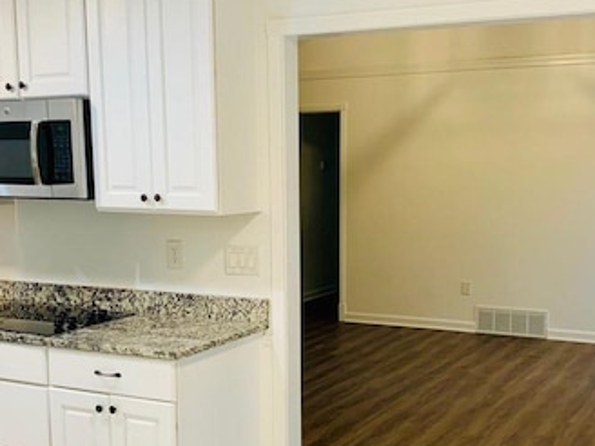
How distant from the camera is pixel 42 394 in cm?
316

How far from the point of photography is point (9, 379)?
127 inches

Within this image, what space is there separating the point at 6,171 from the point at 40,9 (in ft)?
2.17

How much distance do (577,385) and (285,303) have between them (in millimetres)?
3035

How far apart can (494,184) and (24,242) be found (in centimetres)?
428

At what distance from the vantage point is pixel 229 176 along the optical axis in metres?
3.19

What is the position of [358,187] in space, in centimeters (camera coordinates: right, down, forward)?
(56, -32, 773)

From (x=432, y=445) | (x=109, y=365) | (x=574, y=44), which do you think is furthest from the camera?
(x=574, y=44)

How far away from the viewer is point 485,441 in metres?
4.47

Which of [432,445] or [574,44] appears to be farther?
[574,44]

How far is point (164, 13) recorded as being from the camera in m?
3.17

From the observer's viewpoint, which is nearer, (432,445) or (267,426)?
(267,426)

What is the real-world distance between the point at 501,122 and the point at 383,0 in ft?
13.7

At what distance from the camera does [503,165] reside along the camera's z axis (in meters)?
7.04

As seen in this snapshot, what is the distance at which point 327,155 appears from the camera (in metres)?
9.26

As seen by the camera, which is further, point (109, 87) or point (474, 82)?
point (474, 82)

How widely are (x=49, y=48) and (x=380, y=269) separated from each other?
15.6 ft

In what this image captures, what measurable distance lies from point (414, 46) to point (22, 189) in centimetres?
461

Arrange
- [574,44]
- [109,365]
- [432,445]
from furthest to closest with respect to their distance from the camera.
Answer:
[574,44] > [432,445] > [109,365]

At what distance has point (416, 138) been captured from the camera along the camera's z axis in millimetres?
7413

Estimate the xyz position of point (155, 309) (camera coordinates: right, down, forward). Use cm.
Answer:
(-62, 38, 364)

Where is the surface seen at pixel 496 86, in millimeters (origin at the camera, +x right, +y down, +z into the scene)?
(1653, -1131, 7052)

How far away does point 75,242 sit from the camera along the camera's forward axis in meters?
3.88
